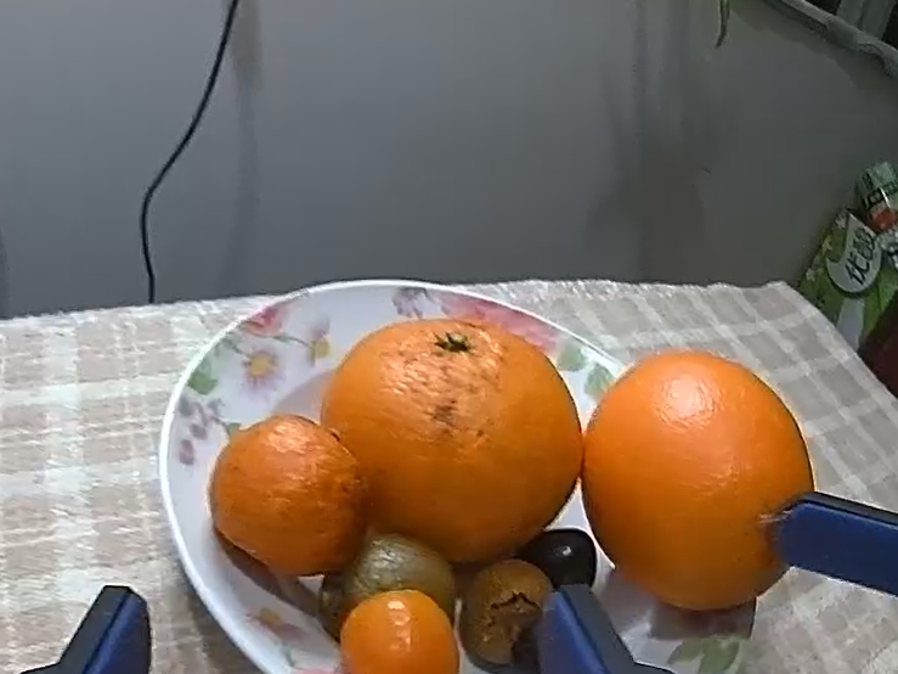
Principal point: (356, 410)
I need the 3D location of the small orange kumquat in the camera's coordinate frame (x forward, y left, z up). What is it in m?

(0.143, -0.011, -0.050)

Along the camera axes (x forward, y left, z up), how far is the smaller tangerine from the camera in each direction? Give signed values in m.

(0.158, 0.012, -0.019)

